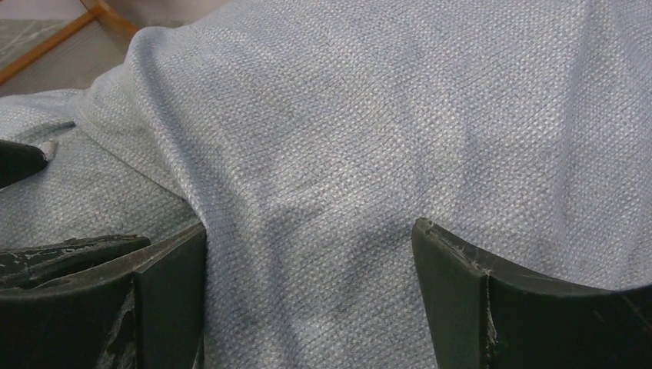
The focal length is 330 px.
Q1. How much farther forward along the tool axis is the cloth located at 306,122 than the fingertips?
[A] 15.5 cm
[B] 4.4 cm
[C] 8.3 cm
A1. B

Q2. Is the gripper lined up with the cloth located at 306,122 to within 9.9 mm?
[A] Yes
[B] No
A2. B

